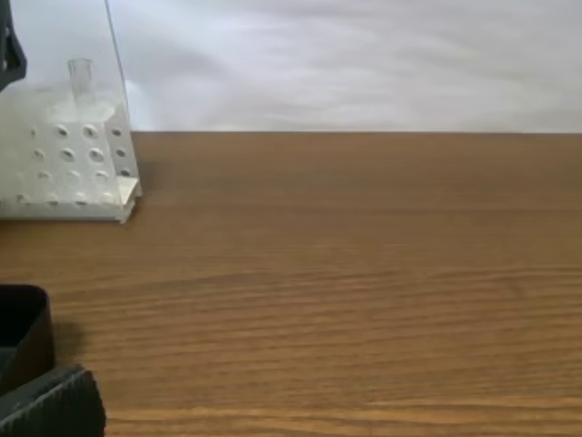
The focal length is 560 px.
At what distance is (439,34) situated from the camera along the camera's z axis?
57.1 centimetres

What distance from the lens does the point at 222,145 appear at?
0.605 metres

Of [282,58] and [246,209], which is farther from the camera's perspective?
[282,58]

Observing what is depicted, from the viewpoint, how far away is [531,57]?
575 mm

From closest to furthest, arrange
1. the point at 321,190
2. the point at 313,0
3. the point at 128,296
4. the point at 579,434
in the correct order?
the point at 579,434 < the point at 128,296 < the point at 321,190 < the point at 313,0

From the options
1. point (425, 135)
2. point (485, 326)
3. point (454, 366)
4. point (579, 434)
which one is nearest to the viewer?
point (579, 434)

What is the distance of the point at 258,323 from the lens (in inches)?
14.47

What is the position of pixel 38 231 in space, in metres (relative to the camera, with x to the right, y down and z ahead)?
(-0.199, 0.011, 0.477)

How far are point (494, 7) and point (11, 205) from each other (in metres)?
0.484

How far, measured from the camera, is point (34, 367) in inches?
12.33

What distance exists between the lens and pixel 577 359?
32.1cm

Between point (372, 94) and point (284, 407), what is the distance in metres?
0.397

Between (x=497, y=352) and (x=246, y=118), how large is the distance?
39.9 centimetres

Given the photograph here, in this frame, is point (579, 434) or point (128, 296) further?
point (128, 296)

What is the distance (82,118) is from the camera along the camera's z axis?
443mm

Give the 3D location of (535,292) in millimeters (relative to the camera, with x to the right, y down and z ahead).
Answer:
(175, 53, 378)

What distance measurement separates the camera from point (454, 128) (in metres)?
0.624

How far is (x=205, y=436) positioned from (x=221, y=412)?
1.6 centimetres

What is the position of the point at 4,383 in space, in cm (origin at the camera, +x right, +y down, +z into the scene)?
(-13.3, 7.8, 28.1)

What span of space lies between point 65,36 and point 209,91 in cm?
14.6

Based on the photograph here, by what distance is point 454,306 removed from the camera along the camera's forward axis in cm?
37.1

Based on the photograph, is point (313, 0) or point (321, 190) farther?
point (313, 0)

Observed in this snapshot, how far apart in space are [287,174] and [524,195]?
0.740ft
